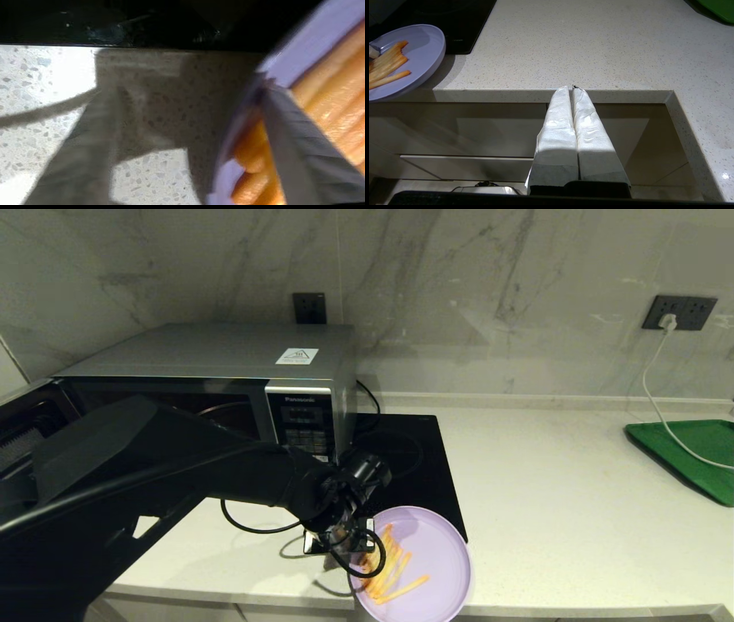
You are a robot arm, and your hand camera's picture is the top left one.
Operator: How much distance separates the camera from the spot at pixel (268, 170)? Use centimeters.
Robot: 13.6
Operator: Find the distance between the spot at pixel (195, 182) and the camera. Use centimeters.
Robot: 16.5
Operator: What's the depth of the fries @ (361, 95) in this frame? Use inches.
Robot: 5.5
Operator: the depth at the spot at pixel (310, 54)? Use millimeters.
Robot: 131
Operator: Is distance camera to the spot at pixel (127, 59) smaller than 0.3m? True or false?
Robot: true
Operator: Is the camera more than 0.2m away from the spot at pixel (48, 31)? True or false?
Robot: false
